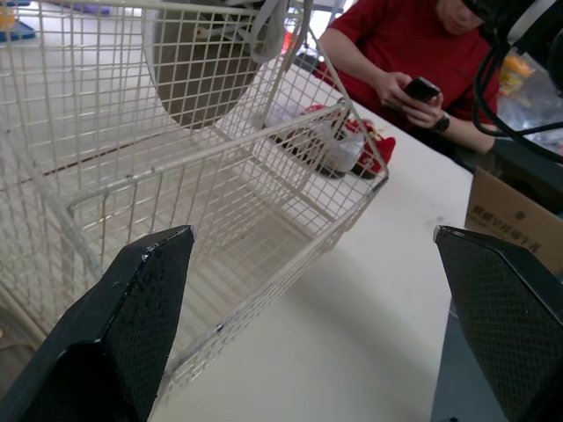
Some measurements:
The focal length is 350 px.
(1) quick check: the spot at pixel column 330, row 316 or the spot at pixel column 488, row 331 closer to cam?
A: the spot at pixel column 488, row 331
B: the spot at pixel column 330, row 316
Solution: A: the spot at pixel column 488, row 331
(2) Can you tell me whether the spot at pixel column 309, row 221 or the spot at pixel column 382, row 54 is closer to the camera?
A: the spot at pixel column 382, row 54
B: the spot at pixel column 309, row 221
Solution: B: the spot at pixel column 309, row 221
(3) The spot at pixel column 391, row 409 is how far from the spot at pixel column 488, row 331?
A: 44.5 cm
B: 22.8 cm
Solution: B: 22.8 cm
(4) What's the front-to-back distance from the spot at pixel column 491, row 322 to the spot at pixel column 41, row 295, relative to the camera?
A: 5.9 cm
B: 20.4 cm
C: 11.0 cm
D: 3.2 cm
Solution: C: 11.0 cm
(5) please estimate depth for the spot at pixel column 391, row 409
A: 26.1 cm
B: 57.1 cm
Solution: A: 26.1 cm
